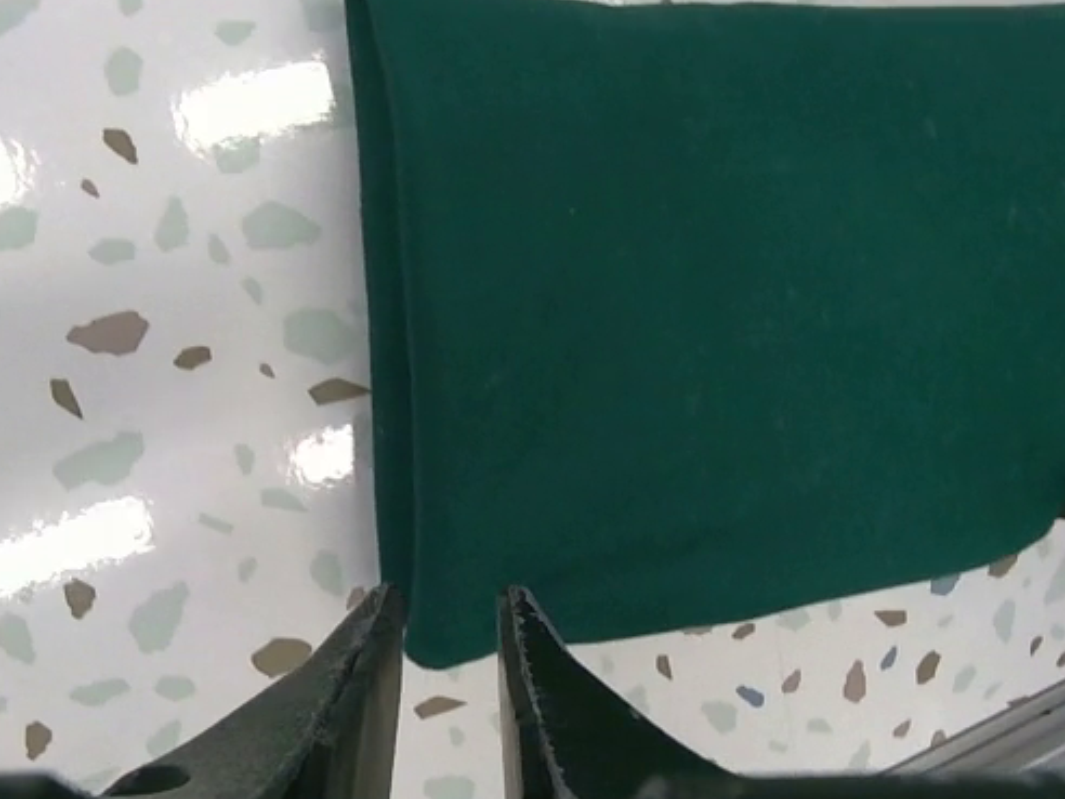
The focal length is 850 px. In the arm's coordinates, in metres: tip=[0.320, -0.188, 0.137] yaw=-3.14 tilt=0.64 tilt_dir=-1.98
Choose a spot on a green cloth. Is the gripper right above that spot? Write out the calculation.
Green cloth: at (771, 304)
Spot straight below the gripper: (351, 436)
Offset right in the picture ≈ 0.119 m
Offset up in the picture ≈ 0.043 m
Picture right, in the arm's axes = (cos(yaw), sin(yaw)) = (cos(-3.14), sin(-3.14)) = (-1.000, -0.002)
Picture up, in the arm's axes = (-sin(yaw), cos(yaw)) = (0.002, -1.000)
Move = offset right × picture right + offset up × picture up = 0.119 × (-1.000, -0.002) + 0.043 × (0.002, -1.000) = (-0.119, -0.043) m
Target = tip + move = (0.320, -0.188) + (-0.119, -0.043) = (0.201, -0.231) m
Distance to move = √((-0.119)² + (-0.043)²) = 0.127 m
Lined up (within 0.02 m)? 0.127 ≥ 0.02, so no
